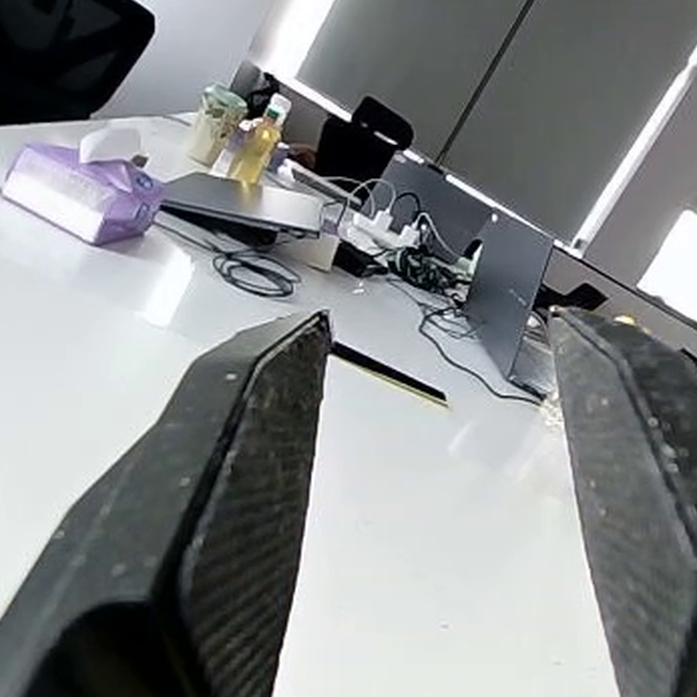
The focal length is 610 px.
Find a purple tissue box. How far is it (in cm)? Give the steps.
Position in the image: (107, 201)
Endpoints: (64, 228), (97, 163)
Size in the image = sqrt((97 - 64)**2 + (228 - 163)**2) = 73 px
Real size ~ 6.8 cm
Depth = focal length * real size / size in the image = 610 * 6.8 / 73 = 56.8 cm
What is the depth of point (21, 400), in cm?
34.2
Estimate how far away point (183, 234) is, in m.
0.76
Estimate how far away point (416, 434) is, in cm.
59.7
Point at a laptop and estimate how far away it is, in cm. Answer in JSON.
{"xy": [517, 248], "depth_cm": 102.8}
